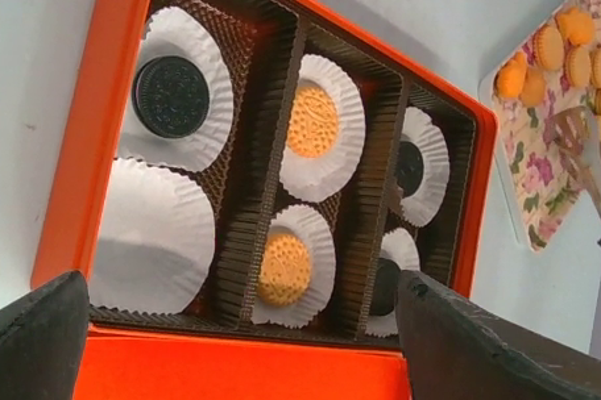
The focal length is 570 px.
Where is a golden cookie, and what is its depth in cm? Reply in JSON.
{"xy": [284, 269], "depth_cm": 38.0}
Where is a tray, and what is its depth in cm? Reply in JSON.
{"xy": [541, 190], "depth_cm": 62.9}
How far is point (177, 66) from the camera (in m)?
0.316
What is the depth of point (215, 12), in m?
0.339
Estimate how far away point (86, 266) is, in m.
0.251
